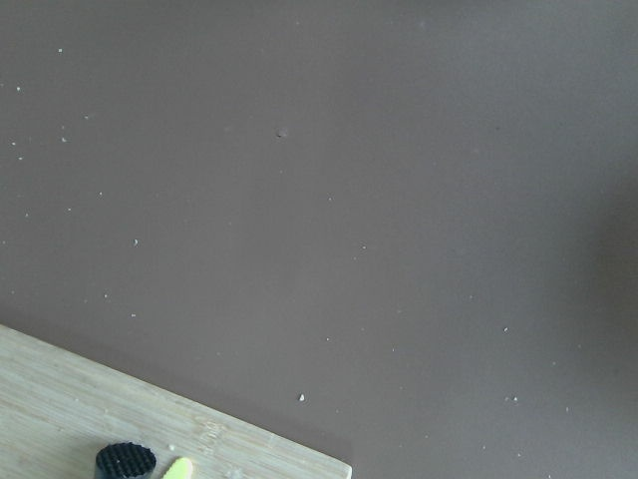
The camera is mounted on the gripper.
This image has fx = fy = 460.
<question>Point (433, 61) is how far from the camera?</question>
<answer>27 cm</answer>
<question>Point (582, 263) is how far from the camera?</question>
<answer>26 cm</answer>
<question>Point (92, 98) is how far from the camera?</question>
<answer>30 cm</answer>
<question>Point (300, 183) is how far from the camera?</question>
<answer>28 cm</answer>
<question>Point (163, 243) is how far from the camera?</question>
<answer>29 cm</answer>
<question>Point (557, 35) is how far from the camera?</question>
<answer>26 cm</answer>
